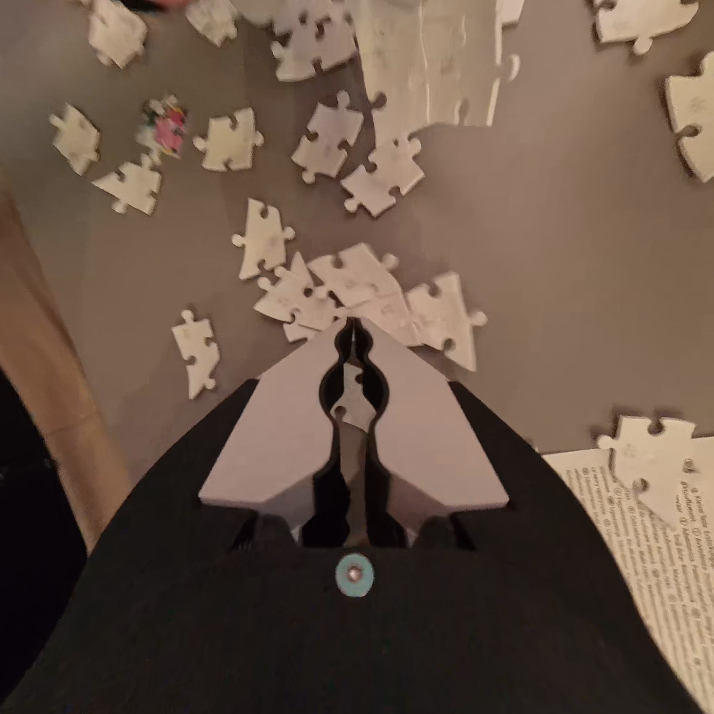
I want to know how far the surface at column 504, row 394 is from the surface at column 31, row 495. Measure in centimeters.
27.5
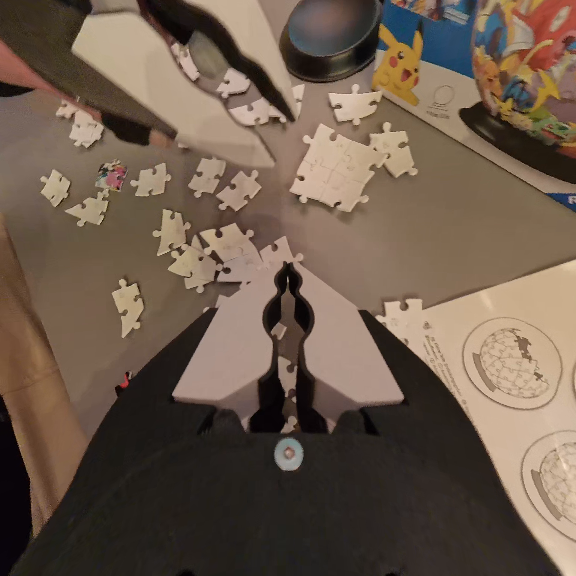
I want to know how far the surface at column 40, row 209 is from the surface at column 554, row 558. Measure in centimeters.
45.0
